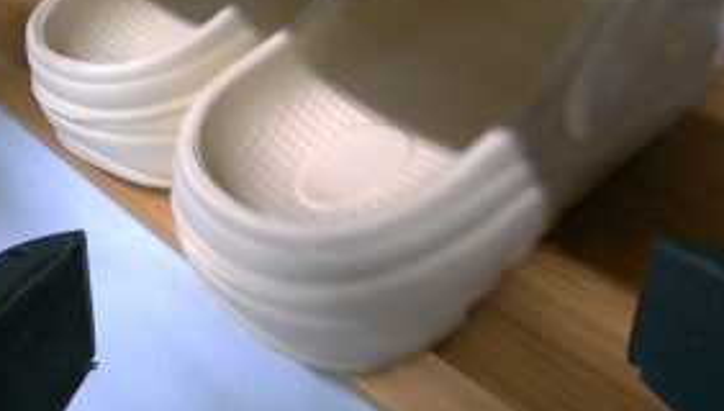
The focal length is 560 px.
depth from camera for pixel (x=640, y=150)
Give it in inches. 8.2 inches.
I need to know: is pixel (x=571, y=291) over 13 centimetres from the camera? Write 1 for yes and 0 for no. 1
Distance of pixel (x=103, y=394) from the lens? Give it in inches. 6.1 inches.
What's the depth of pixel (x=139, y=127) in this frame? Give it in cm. 17.7 centimetres.
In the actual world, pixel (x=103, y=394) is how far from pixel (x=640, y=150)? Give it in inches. 7.7 inches.
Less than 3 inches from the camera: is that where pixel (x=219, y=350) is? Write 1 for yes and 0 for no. 0
